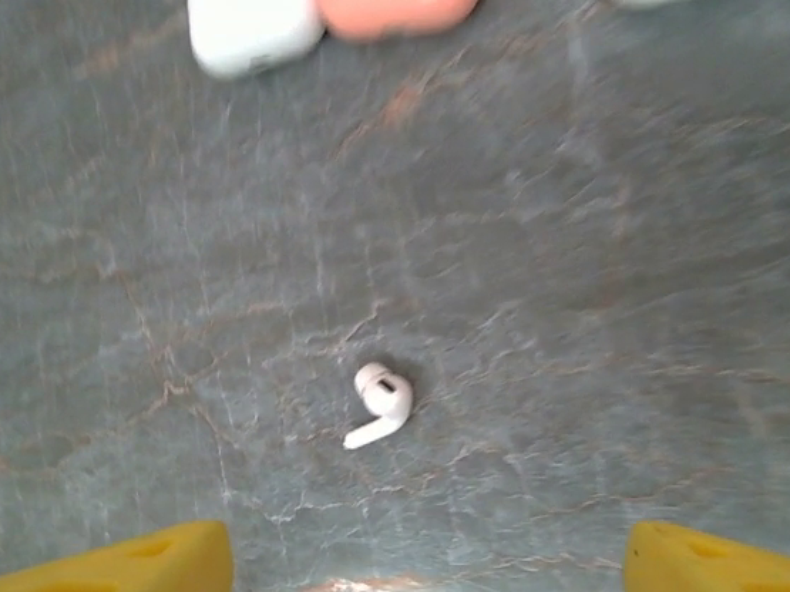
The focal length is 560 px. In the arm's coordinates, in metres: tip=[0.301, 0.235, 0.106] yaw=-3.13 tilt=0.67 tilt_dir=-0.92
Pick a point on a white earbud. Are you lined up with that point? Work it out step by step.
White earbud: pixel (386, 394)
Spot straight below the gripper: (548, 468)
Offset right in the image ≈ -0.048 m
Offset up in the image ≈ 0.023 m
Image right, in the arm's axes = (cos(yaw), sin(yaw)) = (cos(-3.13), sin(-3.13)) = (-1.000, -0.012)
Image up, in the arm's axes = (-sin(yaw), cos(yaw)) = (0.012, -1.000)
Move = offset right * image right + offset up * image up = -0.048 * (-1.000, -0.012) + 0.023 * (0.012, -1.000) = (0.048, -0.022) m
Goal = tip + move = (0.301, 0.235) + (0.048, -0.022) = (0.349, 0.213) m
Distance to move = sqrt(0.048^2 + (-0.022)^2) = 0.053 m
Lined up (within 0.02 m)? 0.053 >= 0.02, so no
